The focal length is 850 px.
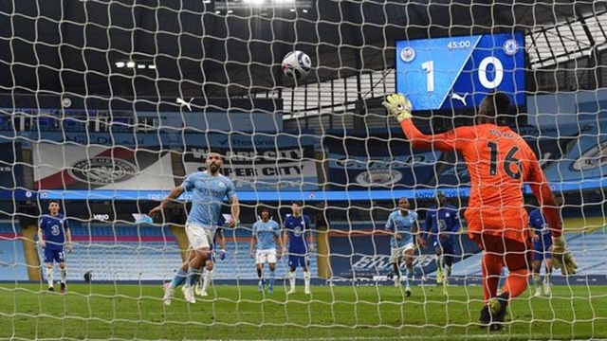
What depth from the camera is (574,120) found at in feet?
98.1

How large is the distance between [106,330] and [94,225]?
21.6m

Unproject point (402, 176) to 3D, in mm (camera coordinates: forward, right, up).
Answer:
(31062, 3609, -225)

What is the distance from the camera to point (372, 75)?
98.0 ft

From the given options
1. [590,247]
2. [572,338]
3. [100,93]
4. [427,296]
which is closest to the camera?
[572,338]

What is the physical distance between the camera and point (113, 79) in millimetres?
32094

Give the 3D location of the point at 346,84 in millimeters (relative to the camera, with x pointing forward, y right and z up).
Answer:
(29203, 1477, 2939)

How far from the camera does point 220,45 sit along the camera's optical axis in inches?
1231

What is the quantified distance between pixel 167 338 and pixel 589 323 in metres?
4.47

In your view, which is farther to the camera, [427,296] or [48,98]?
[48,98]

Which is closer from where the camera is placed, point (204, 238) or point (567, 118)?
point (204, 238)

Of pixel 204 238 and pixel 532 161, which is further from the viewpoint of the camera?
pixel 204 238

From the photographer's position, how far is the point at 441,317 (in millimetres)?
10000

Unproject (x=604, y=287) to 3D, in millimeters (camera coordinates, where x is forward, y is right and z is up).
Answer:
(20656, 7292, -2837)

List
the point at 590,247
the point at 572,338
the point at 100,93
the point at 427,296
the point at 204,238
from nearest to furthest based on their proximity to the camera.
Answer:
the point at 572,338, the point at 204,238, the point at 427,296, the point at 590,247, the point at 100,93

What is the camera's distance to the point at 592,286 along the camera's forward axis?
833 inches

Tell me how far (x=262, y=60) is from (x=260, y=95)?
89.8 inches

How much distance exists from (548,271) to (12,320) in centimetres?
948

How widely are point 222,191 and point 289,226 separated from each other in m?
6.01

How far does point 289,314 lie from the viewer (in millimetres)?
10586

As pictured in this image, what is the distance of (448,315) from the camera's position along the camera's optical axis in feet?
33.2

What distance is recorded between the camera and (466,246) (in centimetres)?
2856

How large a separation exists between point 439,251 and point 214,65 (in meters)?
17.6
